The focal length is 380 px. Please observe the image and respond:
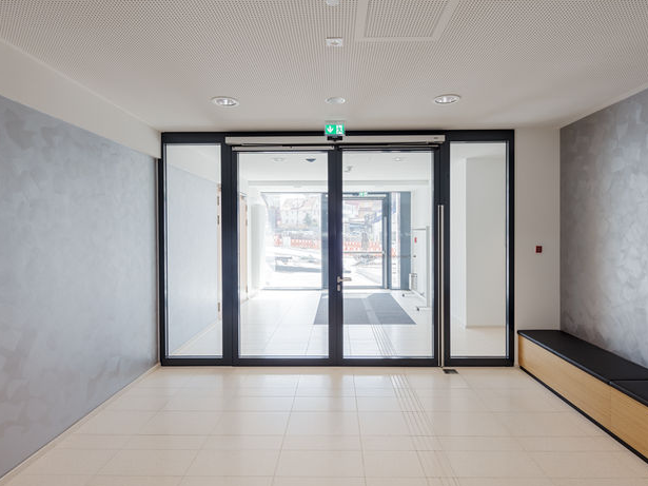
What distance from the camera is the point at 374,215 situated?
5256 millimetres

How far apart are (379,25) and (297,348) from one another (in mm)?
4016

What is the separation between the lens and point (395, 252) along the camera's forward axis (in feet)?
18.1

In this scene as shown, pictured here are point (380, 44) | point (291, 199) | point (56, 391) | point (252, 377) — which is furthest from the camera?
point (291, 199)

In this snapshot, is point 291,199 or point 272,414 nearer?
point 272,414

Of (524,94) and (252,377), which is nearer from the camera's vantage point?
(524,94)

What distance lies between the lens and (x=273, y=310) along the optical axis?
6.95 meters

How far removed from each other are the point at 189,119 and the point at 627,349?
5.02 metres

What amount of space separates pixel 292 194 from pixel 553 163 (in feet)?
10.9

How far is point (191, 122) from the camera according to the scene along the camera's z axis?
14.7 ft

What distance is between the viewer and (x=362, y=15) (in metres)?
2.24

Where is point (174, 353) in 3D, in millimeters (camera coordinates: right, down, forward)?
(-1984, 1473, 5130)

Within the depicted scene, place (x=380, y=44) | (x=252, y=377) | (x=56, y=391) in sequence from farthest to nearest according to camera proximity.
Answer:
(x=252, y=377) → (x=56, y=391) → (x=380, y=44)

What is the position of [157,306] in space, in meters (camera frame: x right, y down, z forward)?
(-2.09, 0.80, 4.87)

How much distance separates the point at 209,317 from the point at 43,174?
12.8 ft

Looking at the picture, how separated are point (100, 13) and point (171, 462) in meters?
2.97

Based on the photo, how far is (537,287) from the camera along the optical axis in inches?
183

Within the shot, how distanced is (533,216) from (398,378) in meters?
2.56

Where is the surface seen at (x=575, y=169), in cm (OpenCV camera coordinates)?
(285, -83, 426)

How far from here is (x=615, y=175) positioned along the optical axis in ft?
11.9

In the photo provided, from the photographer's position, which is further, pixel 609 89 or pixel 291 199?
pixel 291 199

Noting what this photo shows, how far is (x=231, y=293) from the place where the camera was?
488cm

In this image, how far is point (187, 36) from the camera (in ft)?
8.17
